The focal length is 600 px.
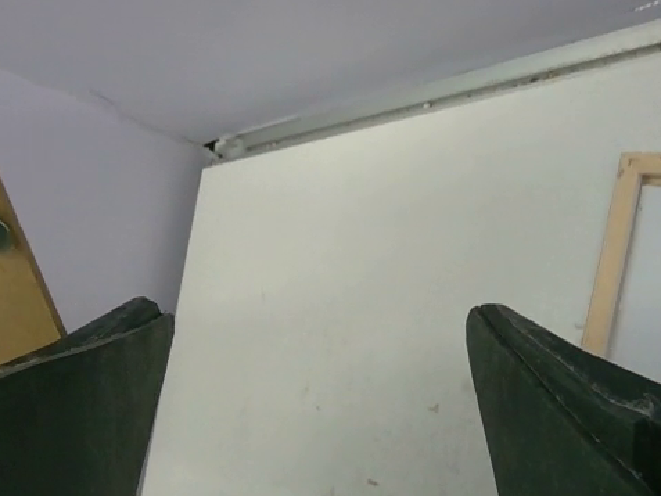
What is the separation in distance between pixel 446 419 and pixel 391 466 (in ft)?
0.232

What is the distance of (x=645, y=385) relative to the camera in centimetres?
9.2

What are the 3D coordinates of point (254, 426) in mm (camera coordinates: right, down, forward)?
(-84, 197, 670)

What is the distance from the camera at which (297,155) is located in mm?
738

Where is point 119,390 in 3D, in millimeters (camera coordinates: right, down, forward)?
(-42, 28, 119)

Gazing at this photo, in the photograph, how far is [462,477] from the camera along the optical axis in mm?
478

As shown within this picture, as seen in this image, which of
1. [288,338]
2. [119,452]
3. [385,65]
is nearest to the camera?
[119,452]

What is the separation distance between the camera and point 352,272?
62.0 centimetres

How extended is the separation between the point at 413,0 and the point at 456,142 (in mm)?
137

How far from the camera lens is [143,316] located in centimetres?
13.4

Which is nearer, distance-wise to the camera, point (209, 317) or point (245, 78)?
point (245, 78)

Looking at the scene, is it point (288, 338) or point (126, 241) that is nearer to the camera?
point (288, 338)

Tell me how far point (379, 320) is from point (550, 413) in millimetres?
484

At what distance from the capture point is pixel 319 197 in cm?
68.8

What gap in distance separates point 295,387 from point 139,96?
1.380 feet

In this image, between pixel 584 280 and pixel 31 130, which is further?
pixel 31 130

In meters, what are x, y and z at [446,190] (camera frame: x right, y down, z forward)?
(0.108, -0.053, 0.559)

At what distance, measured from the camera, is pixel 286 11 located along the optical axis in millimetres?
538

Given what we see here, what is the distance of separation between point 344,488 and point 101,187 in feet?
1.700

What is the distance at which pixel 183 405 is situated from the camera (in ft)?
2.551

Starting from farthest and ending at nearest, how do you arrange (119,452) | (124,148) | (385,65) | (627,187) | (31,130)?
(124,148)
(31,130)
(385,65)
(627,187)
(119,452)

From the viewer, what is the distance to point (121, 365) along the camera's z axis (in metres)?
0.118

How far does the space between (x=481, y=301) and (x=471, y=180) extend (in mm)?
112
